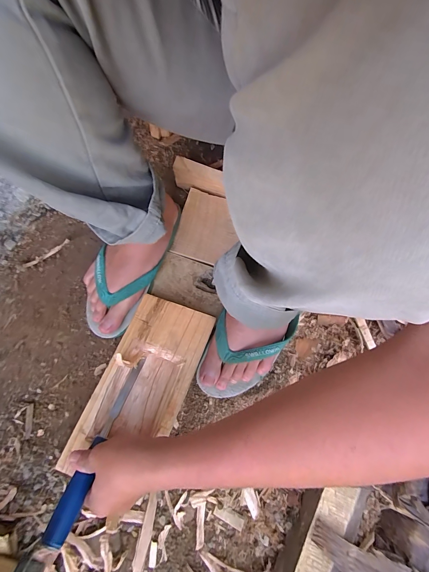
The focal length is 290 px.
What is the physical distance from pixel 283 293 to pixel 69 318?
1.415 feet

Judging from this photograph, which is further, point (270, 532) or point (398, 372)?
point (270, 532)

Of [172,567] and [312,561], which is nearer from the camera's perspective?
[312,561]

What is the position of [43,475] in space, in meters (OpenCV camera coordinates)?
(-0.237, 0.263, 0.407)

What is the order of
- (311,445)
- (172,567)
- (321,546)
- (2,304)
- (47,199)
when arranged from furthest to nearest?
(2,304)
(172,567)
(321,546)
(47,199)
(311,445)

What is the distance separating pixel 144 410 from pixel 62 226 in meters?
0.352

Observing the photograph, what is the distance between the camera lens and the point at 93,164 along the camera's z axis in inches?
10.94

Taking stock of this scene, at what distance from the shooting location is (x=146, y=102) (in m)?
0.294

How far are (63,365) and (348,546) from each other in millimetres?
449

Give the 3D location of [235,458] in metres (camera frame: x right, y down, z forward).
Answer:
(0.016, 0.131, 0.222)

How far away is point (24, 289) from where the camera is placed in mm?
487

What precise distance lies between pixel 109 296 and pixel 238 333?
0.671 ft

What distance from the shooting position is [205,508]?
1.388 feet

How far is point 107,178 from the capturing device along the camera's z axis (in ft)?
1.001

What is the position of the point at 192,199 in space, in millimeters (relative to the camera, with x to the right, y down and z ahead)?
(-39, -157, 533)

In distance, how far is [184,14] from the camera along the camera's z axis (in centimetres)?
24.1

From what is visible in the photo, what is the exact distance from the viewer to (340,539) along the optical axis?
0.346 metres

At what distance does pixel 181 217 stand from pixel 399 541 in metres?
0.547

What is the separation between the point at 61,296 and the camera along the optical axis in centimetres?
49.2

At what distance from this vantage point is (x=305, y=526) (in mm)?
367

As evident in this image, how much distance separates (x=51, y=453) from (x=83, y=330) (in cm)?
17.6

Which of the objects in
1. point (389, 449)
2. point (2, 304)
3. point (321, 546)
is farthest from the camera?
point (2, 304)
